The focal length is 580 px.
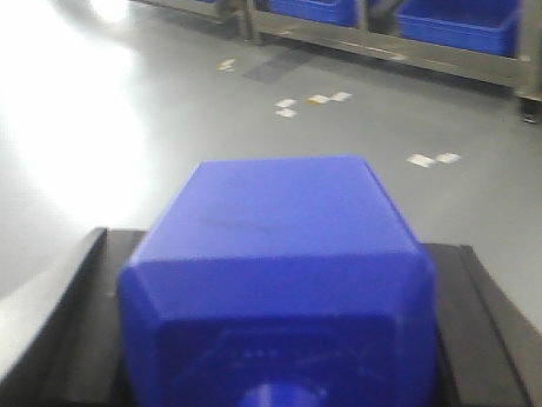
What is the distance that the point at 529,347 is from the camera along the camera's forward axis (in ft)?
0.280

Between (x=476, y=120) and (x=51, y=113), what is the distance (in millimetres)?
1731

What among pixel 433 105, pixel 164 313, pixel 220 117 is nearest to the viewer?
pixel 164 313

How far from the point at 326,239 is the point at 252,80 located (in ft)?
7.838

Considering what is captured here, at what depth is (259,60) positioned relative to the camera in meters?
2.587

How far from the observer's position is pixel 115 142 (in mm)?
2171

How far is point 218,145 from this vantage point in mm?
2052

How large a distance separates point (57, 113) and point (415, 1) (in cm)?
155.8

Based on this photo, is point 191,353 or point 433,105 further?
point 433,105

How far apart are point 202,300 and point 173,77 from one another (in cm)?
259.0

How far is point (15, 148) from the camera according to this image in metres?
2.273

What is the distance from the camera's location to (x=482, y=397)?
0.078m

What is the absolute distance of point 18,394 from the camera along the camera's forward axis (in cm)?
7.5

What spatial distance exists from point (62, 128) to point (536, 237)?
178.3 cm

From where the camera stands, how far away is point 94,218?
6.006ft

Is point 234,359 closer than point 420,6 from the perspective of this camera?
Yes

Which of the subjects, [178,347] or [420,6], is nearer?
[178,347]

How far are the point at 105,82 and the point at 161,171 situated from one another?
0.926 m

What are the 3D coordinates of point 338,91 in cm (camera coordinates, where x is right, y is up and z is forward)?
(26.1, 44.0, 222.1)

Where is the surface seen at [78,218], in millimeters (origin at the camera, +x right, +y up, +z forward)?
(-613, -45, 1842)

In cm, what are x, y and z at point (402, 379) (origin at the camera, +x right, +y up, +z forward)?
(1.7, -2.2, 7.7)

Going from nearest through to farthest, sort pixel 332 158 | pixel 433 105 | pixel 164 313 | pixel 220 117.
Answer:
pixel 164 313 < pixel 332 158 < pixel 433 105 < pixel 220 117

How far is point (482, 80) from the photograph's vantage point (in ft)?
6.726
